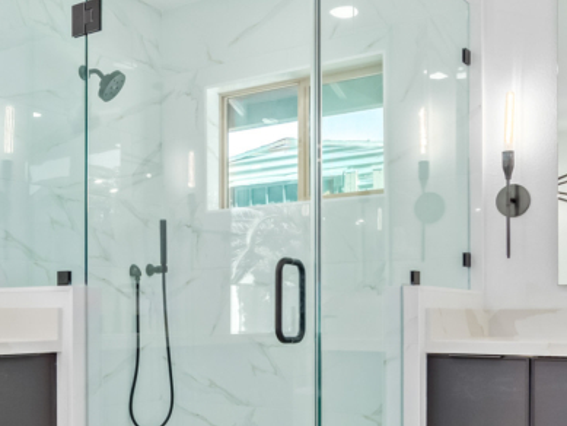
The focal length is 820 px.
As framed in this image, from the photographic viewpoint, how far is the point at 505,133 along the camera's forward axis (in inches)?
123

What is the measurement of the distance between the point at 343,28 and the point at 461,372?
1.12 meters

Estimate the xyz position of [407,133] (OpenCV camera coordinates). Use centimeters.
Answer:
(39, -25, 269)

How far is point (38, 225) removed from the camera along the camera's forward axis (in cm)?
283

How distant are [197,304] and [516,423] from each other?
104 cm

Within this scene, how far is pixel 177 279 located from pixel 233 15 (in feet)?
2.79

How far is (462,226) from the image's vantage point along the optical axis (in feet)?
10.1

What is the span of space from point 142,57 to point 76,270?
2.41ft

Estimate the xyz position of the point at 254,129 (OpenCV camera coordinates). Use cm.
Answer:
(-10, -25, 258)

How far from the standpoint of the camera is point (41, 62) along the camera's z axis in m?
2.92

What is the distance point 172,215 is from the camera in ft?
8.46

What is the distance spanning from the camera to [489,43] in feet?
10.5

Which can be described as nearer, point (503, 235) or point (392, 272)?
point (392, 272)

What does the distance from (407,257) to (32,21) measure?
1.58 metres

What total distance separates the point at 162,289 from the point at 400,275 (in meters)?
0.75

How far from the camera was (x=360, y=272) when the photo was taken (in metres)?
2.41

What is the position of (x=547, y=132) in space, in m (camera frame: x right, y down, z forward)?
(0.94, -0.28, 3.07)

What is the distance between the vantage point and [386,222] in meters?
2.52

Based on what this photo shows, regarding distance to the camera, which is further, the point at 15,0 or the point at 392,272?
the point at 15,0

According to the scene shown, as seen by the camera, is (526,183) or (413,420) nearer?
(413,420)

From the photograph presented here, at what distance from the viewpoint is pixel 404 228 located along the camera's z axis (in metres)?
2.63
